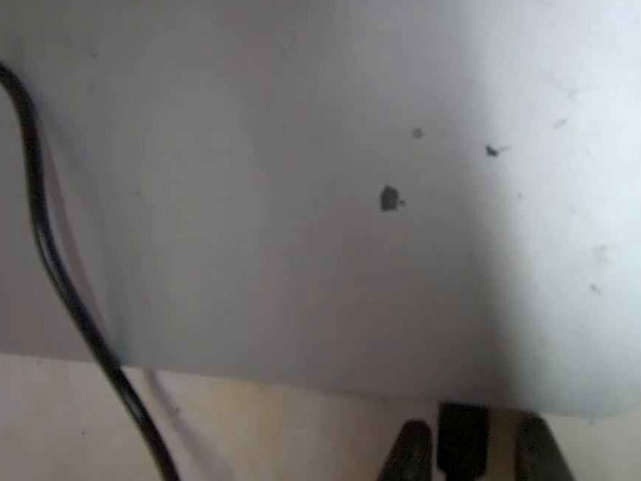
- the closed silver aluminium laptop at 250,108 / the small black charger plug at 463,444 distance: 72 mm.
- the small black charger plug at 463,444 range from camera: 96 mm.
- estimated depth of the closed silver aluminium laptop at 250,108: 101 mm.
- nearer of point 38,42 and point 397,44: Point 397,44.
